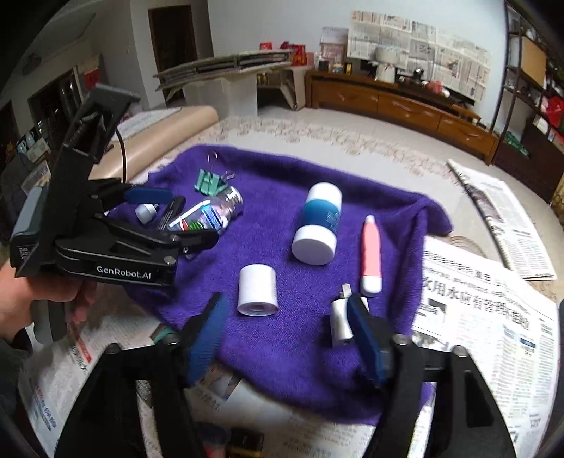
measured depth of pixel <456, 227> (cm): 21.8
measured depth of pixel <226, 98> (cm): 116.8
measured depth of pixel <205, 152> (cm): 29.2
